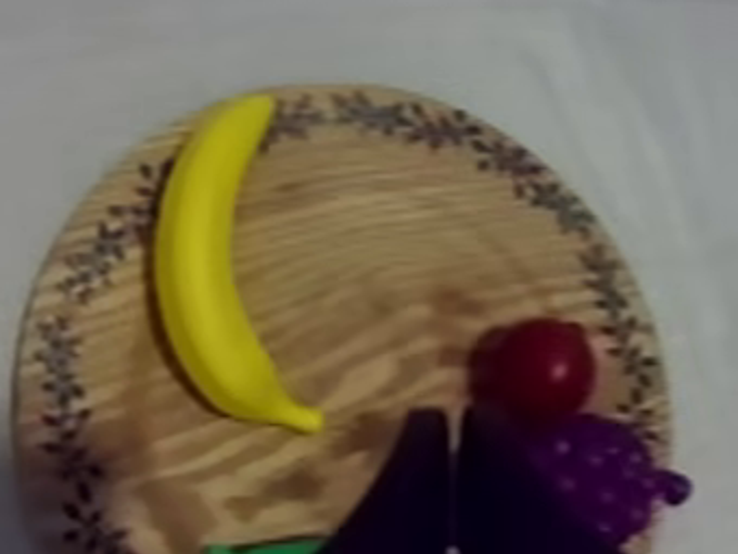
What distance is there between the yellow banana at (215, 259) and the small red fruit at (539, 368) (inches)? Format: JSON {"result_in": 6.1}
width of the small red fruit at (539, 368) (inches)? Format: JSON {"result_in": 1.8}
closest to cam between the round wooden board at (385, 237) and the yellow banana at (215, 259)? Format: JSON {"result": "yellow banana"}
